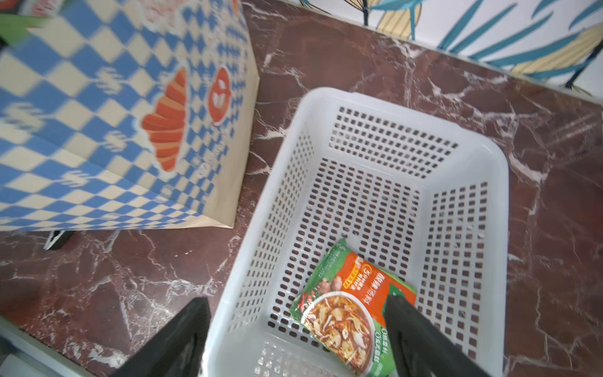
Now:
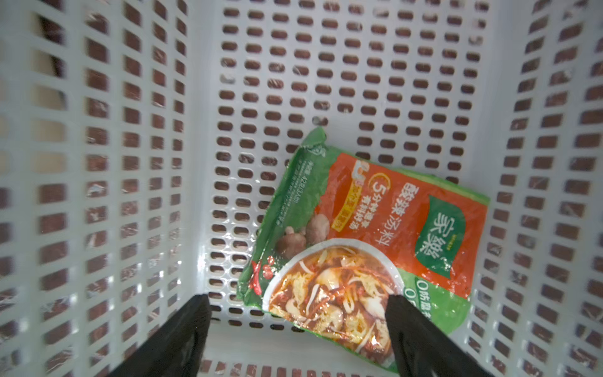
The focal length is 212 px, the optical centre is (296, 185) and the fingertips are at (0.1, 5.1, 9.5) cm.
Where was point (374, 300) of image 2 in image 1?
[358, 334]
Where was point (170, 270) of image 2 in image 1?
[261, 292]
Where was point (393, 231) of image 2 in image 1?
[371, 297]
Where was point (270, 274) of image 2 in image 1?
[310, 300]
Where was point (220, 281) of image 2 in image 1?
[281, 301]
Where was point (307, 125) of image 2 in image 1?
[338, 235]
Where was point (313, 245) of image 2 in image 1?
[333, 291]
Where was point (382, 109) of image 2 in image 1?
[371, 237]
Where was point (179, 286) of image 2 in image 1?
[262, 303]
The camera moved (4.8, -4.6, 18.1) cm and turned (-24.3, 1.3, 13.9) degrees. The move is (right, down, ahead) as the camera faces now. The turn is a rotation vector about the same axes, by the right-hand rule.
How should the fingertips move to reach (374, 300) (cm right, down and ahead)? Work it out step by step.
In image 1: (358, 334)
Lens distortion: small, but non-square pixels can throw off triangulation
Estimated depth ≈ 14.7 cm
Right of the camera ≈ 5.4 cm
Down from the camera ≈ 7.4 cm
Offset = (right, down, depth) - fingertips = (5.4, 7.4, 14.7) - (0.1, 5.1, 9.5) = (5.3, 2.3, 5.2) cm
Would closing now pinch that exact spot? no
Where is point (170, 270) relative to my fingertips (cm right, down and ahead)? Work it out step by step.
In image 1: (261, 292)
Lens distortion: small
Corrected for the turn = (261, 292) rotated by (24.3, -1.3, -13.9) degrees = (274, 200)
Shift in x = 274 - 170 = 104 px
Pixels from centre = 274 - 296 = -22 px
Depth = (focal length * move right - pixels from centre * move ahead) / shift = (212 * 4.8 - (-22) * 18.1) / 104 = (1017.6 - (-398.2)) / 104 = 1415.8 / 104 = 13.6 cm
Right of the camera ≈ -8.1 cm
Down from the camera ≈ 5.1 cm
Offset = (right, down, depth) - fingertips = (-8.1, 5.1, 13.6) - (0.1, 5.1, 9.5) = (-8.2, 0.0, 4.1) cm
Would closing now pinch that exact spot? no
